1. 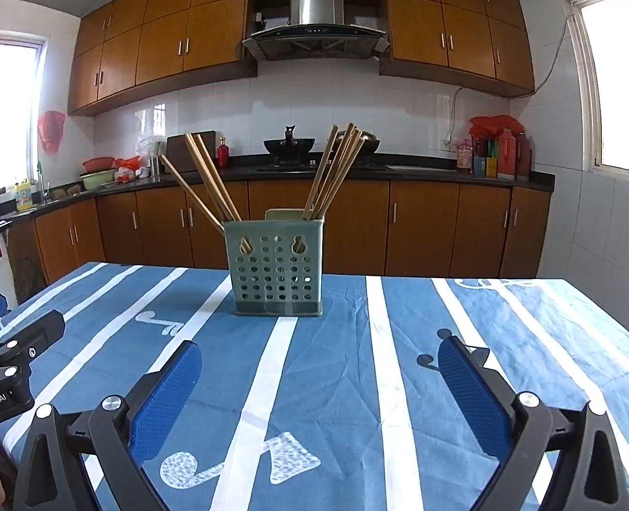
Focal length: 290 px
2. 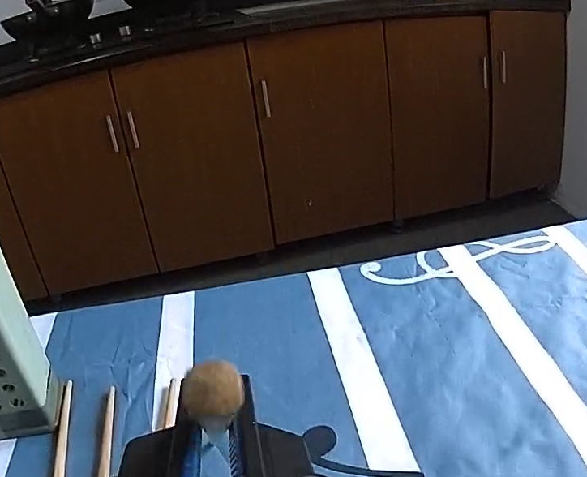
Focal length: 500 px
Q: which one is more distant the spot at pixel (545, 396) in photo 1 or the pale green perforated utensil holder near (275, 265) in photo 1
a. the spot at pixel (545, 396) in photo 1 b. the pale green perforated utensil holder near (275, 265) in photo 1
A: b
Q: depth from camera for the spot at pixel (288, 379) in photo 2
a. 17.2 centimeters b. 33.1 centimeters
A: b
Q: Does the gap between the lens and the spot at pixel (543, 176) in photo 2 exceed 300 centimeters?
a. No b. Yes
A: a
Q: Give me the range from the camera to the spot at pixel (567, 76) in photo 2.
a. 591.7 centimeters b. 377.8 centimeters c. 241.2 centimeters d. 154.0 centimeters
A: d
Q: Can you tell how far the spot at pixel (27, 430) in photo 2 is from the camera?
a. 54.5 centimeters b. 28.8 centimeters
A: b
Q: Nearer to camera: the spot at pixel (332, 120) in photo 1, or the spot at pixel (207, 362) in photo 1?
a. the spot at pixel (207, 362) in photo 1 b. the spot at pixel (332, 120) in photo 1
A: a
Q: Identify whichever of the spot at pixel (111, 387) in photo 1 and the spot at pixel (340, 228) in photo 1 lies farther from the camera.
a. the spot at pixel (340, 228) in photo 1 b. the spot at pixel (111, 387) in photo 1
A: a
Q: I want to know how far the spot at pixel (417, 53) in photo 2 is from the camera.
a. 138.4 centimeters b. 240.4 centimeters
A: a
